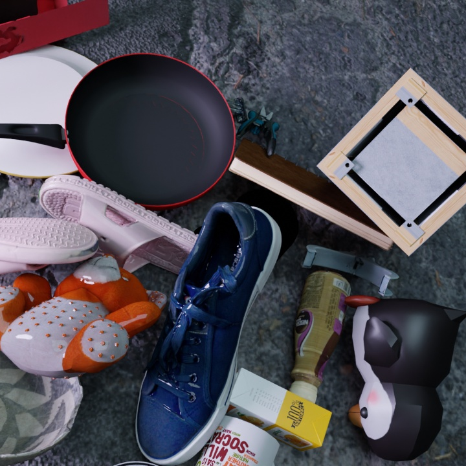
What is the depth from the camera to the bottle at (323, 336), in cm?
73.4
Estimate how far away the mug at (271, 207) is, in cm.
74.3
